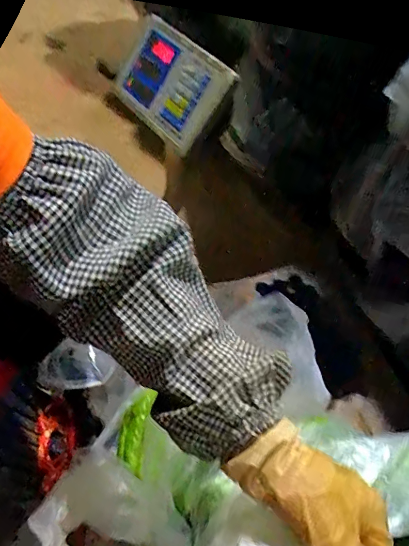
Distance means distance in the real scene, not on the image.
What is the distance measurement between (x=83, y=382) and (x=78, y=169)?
12.21 inches

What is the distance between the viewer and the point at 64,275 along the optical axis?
0.26m

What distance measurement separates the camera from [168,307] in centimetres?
27.9

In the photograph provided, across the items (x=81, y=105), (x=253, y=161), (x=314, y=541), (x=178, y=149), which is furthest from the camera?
(x=81, y=105)

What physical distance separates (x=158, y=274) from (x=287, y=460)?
5.80 inches

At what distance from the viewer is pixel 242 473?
261 millimetres

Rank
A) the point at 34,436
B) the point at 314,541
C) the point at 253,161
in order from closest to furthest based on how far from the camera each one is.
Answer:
1. the point at 314,541
2. the point at 34,436
3. the point at 253,161

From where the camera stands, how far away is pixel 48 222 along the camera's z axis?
23.9 centimetres

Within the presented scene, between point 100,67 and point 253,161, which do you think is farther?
point 100,67

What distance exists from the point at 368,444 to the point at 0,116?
1.260 ft

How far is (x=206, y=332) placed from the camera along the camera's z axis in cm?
28.8

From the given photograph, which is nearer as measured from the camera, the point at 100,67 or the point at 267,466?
the point at 267,466

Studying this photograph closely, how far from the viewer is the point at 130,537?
0.39 metres

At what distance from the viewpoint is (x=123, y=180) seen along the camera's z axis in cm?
30.4

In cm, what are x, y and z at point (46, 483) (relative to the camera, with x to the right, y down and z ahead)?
(-23.0, 30.7, 59.0)

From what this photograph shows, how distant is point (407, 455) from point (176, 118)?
0.58 m

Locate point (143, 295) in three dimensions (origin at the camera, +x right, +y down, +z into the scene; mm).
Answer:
(-42, 16, 281)

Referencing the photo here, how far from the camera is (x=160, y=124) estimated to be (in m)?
0.73

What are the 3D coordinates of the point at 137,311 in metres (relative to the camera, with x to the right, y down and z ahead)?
(-0.046, 0.027, 0.281)

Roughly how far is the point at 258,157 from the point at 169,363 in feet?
2.08

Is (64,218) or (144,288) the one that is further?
(144,288)

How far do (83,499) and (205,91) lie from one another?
59.4 centimetres

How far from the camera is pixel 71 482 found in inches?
15.95
